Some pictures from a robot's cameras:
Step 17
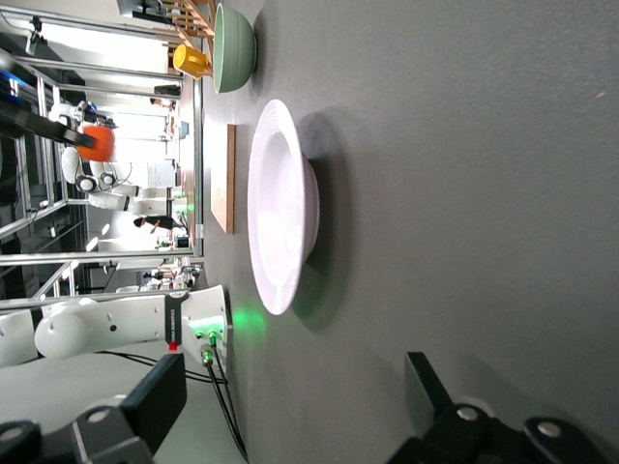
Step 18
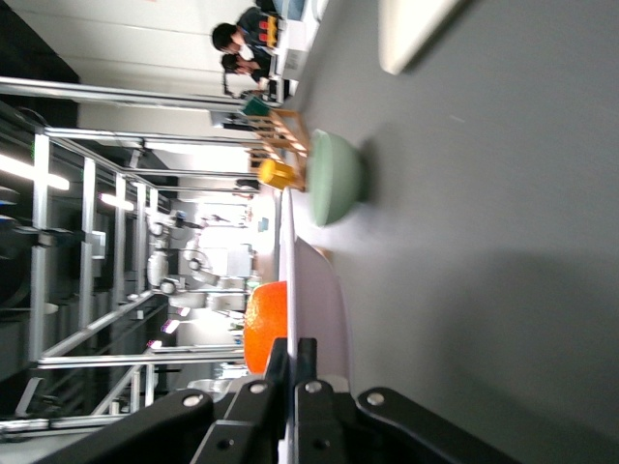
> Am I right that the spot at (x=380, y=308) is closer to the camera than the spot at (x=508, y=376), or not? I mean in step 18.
No
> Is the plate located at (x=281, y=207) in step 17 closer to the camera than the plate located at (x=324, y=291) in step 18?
No
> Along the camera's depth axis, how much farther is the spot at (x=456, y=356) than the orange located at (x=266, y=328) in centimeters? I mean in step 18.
5.5 centimeters
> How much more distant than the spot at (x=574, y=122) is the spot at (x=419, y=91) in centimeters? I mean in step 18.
16.5 centimeters
